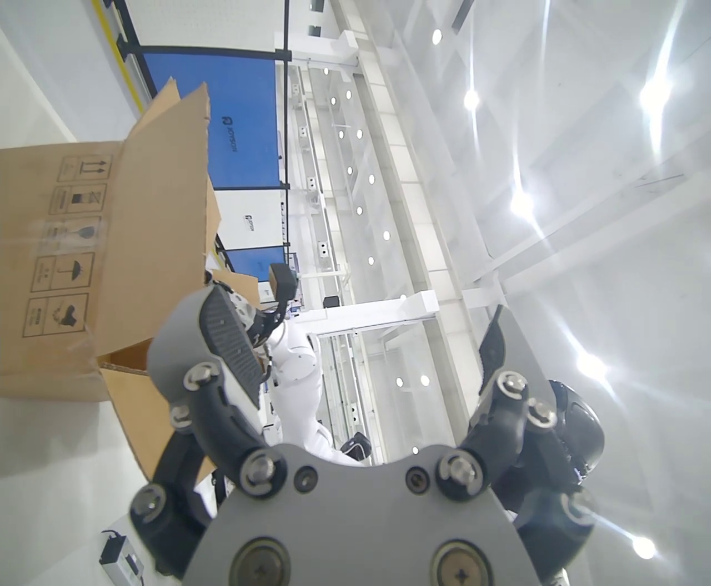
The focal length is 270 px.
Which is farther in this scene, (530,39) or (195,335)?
(530,39)

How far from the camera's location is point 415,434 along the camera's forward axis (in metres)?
5.835

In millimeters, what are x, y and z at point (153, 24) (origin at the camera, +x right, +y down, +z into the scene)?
(-1397, -1780, 1565)

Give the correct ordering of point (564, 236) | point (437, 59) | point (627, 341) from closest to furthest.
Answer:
point (627, 341) → point (564, 236) → point (437, 59)

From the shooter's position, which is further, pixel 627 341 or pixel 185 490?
pixel 627 341

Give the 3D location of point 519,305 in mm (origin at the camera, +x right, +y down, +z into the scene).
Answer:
(2573, 216, 4348)

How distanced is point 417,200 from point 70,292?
5699mm

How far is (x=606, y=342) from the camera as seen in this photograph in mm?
3293

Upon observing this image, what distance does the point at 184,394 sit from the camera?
3.02 inches

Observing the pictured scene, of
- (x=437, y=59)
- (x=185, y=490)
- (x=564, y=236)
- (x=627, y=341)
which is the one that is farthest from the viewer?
(x=437, y=59)

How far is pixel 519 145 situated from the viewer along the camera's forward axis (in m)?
3.972

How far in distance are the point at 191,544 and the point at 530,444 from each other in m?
0.093

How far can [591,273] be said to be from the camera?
3.386m

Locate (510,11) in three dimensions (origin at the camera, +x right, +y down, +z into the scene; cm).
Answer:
(215.7, -413.7, 349.8)

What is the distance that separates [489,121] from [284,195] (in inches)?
141.54

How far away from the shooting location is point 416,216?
5.315 meters

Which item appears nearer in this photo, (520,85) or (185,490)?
(185,490)

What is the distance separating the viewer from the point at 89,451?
0.363 m

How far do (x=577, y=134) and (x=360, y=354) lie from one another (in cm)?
598.9

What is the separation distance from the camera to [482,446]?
0.212ft

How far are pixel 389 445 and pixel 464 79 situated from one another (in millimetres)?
7571

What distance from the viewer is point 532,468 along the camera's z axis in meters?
0.072

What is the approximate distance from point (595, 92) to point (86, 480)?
4994mm
